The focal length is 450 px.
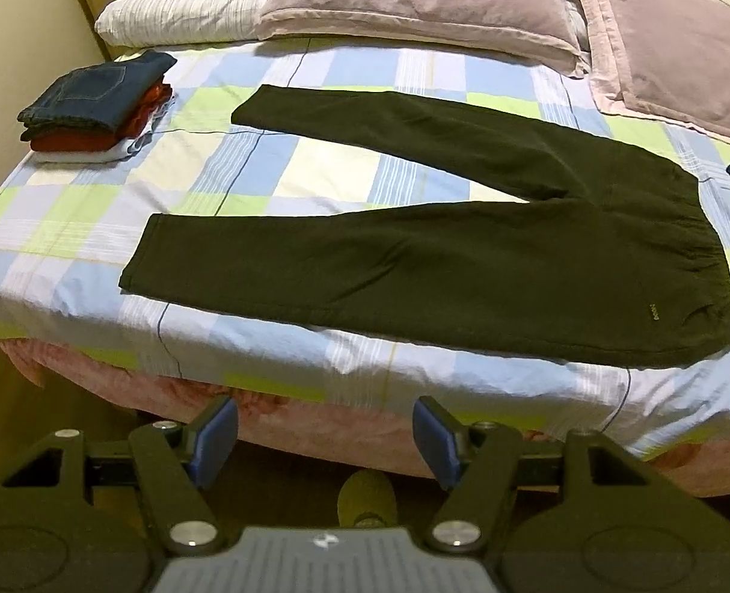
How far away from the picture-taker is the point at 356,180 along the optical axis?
657 mm

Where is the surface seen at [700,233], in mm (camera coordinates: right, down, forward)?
(517, -95, 540)

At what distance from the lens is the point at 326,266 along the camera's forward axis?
551mm

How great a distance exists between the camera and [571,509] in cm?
6.4

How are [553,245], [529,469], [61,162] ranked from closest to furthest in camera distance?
[529,469] → [553,245] → [61,162]

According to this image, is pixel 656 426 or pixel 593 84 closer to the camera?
pixel 656 426

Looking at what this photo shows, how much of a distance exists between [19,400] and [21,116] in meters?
0.884

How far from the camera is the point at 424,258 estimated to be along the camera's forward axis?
548 mm

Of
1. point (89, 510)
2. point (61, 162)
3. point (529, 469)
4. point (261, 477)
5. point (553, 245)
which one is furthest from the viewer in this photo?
point (261, 477)

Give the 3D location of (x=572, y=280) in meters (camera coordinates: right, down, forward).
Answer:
(0.256, -0.019, 0.513)

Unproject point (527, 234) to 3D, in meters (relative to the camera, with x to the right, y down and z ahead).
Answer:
(0.214, -0.080, 0.557)

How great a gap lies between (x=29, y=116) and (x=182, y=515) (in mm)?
966

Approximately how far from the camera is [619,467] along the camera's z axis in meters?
0.079

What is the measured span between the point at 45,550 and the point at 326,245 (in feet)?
1.755

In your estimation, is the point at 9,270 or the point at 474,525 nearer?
the point at 474,525

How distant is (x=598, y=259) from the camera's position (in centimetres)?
52.6

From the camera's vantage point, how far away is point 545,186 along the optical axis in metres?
0.608

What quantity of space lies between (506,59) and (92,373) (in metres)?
1.053

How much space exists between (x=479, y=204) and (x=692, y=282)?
0.327 m

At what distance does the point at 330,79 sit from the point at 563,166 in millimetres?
498

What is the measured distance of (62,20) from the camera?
1.472m

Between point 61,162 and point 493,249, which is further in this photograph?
point 61,162

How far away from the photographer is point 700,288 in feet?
1.607
